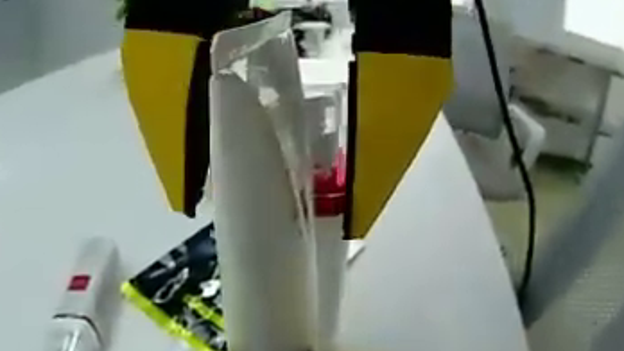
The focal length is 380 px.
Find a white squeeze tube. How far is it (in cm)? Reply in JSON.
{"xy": [257, 133], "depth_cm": 7.7}
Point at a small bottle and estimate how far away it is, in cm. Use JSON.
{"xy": [78, 326], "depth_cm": 20.2}
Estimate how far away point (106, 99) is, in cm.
72.2
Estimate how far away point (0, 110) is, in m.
0.775
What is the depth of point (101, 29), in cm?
223.3
